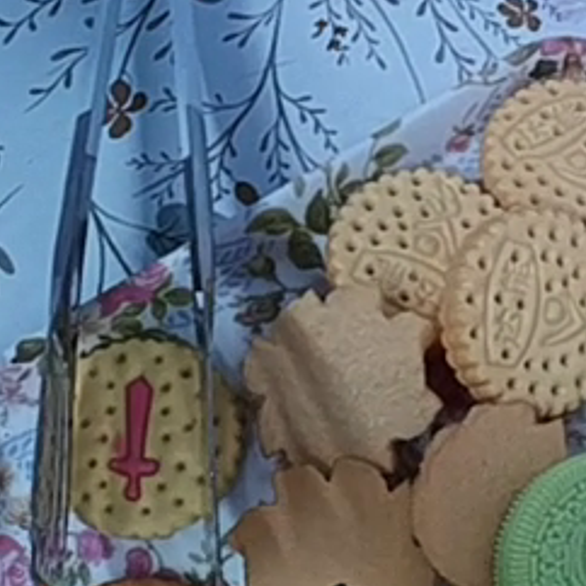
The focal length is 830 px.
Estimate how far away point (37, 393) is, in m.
0.199
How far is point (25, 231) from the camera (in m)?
0.226
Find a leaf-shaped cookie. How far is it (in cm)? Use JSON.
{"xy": [335, 374], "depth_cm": 17.5}
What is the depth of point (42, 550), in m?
0.178
